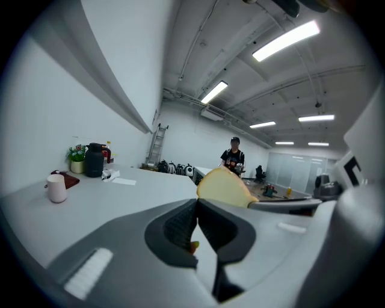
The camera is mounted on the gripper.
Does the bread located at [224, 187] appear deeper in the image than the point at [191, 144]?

no

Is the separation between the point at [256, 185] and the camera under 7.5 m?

yes

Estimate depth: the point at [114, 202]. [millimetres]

307

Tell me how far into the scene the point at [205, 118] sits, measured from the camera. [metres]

4.122

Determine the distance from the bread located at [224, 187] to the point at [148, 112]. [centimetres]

228.0

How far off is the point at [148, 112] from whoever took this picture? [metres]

1.873

